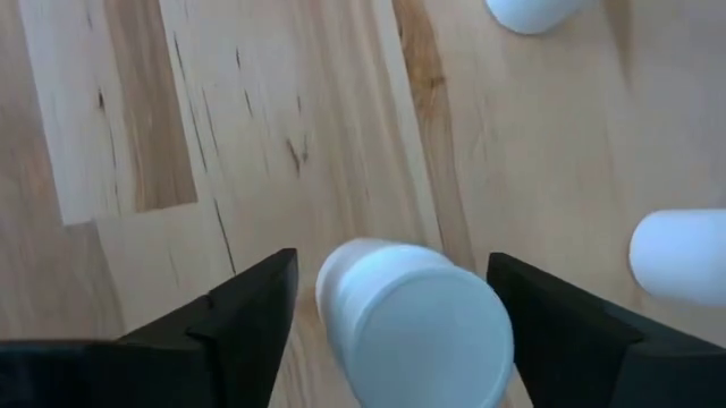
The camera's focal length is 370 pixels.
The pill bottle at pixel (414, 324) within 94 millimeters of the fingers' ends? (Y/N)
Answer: Y
